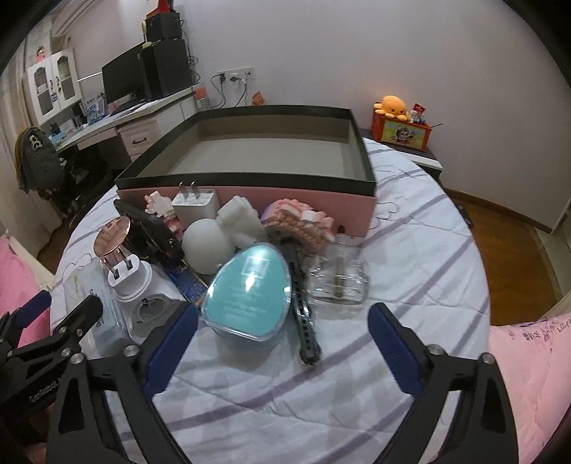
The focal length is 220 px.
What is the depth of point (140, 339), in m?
0.132
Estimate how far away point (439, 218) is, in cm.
20.7
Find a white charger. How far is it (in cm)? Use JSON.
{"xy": [195, 203], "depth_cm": 17.4}
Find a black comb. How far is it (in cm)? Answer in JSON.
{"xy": [303, 314], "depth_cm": 14.1}
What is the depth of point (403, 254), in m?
0.179
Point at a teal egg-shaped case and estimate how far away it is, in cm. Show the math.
Position in the image: (250, 289)
Edges: (215, 277), (290, 304)
Size in the image = sqrt((290 - 215)^2 + (304 - 277)^2) = 80 px
Physical size ≈ 5.3 cm
Depth = focal length * physical size / size in the image = 220 * 5.3 / 80 = 14.6 cm
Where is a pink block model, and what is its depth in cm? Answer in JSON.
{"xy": [303, 221], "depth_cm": 15.7}
